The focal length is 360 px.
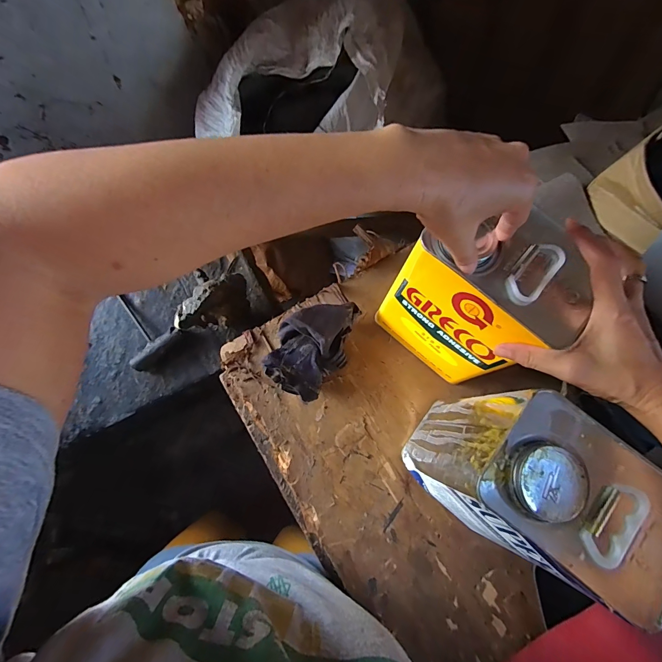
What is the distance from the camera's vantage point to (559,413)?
0.281m

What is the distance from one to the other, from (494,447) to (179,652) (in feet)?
0.789

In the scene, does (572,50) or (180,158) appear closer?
(180,158)

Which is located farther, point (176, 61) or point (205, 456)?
point (205, 456)

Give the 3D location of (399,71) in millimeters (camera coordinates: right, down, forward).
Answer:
(126, -481, 670)

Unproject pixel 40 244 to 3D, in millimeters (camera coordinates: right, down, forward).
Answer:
(-127, -38, 155)

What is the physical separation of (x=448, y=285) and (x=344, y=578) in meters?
0.374

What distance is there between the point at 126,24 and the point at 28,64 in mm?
172

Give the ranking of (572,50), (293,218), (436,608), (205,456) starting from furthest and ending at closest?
(205,456), (572,50), (436,608), (293,218)

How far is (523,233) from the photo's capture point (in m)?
0.329

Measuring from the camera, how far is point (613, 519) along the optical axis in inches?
10.40

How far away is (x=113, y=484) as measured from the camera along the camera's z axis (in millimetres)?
993

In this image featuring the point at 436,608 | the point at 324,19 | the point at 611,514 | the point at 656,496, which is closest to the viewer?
the point at 611,514

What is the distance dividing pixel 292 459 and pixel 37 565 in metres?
0.704

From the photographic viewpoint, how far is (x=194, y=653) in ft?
0.622

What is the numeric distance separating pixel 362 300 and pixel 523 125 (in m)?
0.792

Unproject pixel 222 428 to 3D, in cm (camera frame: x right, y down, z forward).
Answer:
(-37.8, 34.1, 123.1)

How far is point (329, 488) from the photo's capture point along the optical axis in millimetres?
467

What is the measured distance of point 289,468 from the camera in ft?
1.542

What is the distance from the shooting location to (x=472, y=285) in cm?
31.2

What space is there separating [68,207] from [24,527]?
0.138 metres

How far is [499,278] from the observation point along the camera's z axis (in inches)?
12.48

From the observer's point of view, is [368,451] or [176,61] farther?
[176,61]
